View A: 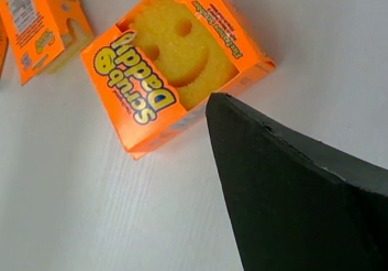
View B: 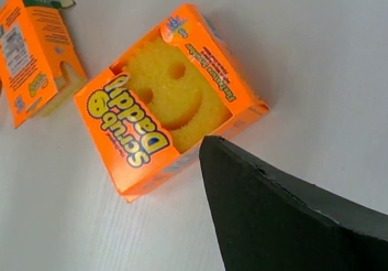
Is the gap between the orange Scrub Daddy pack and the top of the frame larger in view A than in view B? No.
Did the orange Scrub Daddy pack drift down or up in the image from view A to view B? Down.
